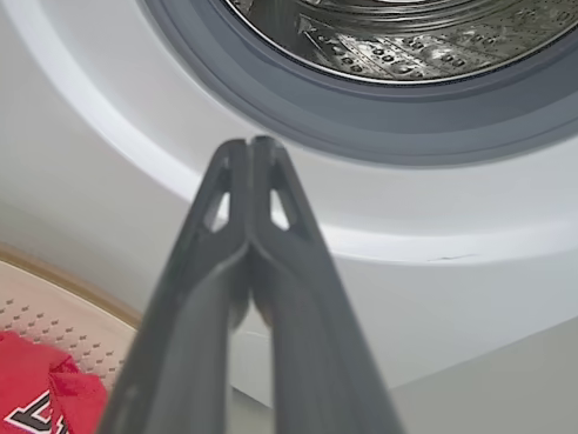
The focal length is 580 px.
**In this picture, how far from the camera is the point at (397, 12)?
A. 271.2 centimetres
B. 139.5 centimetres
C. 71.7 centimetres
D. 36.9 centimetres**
C

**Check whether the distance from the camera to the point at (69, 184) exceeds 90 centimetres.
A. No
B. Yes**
A

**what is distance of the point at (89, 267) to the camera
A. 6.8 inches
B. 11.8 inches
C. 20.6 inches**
C

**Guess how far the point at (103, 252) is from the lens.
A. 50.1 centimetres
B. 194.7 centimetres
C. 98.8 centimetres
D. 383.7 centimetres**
A

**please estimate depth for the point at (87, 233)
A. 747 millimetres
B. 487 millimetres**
B

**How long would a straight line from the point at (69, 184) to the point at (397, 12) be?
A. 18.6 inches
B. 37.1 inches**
A

